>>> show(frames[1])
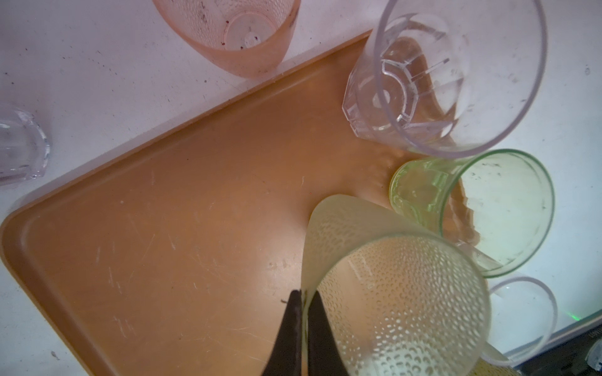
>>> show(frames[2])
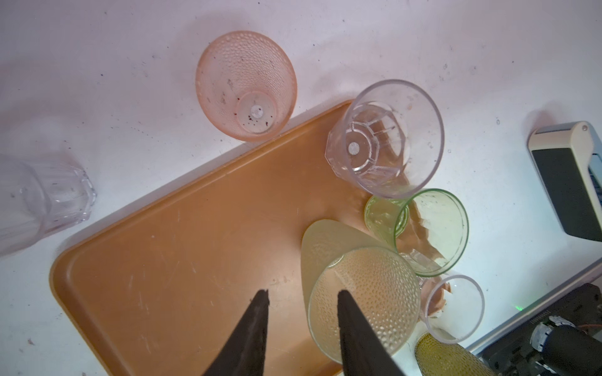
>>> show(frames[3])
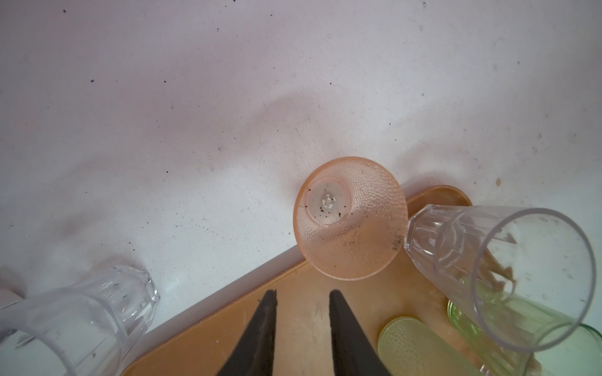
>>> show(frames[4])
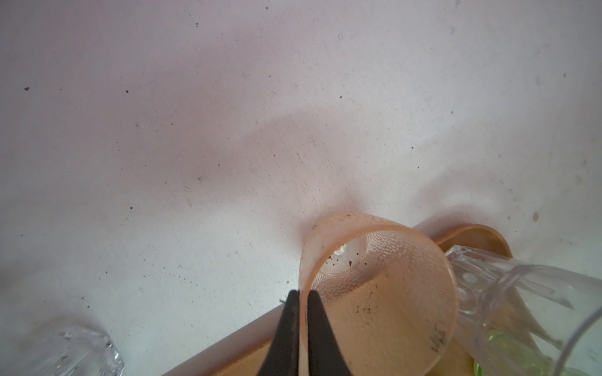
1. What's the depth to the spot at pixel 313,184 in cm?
~16.2 cm
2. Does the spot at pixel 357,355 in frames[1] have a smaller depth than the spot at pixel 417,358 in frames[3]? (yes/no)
Yes
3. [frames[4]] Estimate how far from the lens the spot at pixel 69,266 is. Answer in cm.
~15.0 cm
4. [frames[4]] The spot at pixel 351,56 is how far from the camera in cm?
~15.8 cm
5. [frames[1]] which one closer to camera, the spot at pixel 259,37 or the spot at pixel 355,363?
The spot at pixel 355,363
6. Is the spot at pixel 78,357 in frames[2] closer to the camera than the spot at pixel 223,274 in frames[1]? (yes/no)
No
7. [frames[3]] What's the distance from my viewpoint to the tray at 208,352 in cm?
~20.6 cm
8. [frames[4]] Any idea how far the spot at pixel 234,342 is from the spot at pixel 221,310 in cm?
~2.6 cm
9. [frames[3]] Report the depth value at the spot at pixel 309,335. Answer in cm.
~21.3 cm
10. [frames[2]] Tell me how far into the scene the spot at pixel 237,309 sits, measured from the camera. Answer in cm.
~24.4 cm
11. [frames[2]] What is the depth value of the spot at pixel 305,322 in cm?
~25.7 cm
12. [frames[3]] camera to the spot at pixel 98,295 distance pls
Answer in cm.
~15.1 cm
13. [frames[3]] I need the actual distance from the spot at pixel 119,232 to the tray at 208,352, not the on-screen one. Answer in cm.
~13.6 cm
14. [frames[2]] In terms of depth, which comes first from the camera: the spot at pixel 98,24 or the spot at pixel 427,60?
The spot at pixel 98,24
